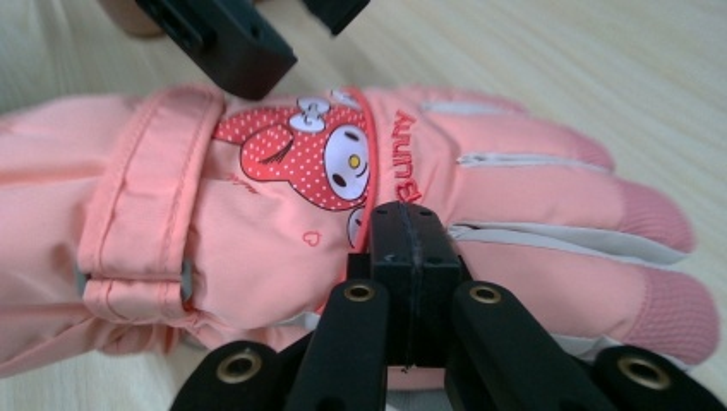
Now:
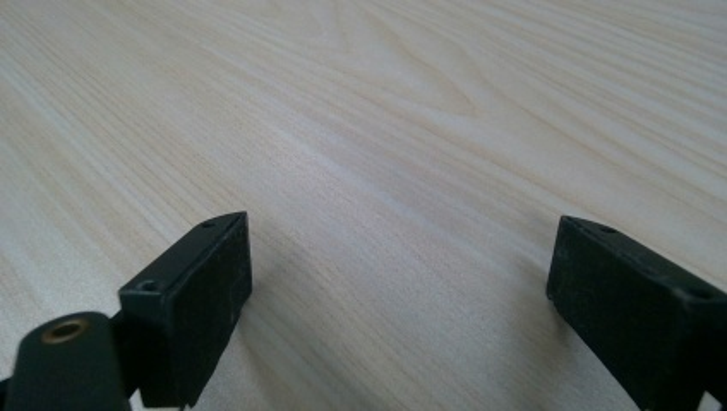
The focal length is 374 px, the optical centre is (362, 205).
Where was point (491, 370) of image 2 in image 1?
out of view
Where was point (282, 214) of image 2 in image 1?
out of view
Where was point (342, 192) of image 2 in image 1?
out of view
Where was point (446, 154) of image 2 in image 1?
out of view
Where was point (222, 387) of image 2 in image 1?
out of view
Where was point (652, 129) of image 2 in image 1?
out of view
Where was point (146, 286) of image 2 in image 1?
on the gripper
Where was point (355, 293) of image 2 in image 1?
out of view
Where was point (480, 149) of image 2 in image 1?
out of view
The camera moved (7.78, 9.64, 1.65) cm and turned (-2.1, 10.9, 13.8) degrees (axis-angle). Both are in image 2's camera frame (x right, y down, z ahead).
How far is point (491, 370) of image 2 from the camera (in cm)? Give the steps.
Same point in image 1: out of view, so can't triangulate
Depth by eye ≈ 9.1 cm
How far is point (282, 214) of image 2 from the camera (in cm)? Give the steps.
Same point in image 1: out of view, so can't triangulate
Depth by eye ≈ 11.2 cm
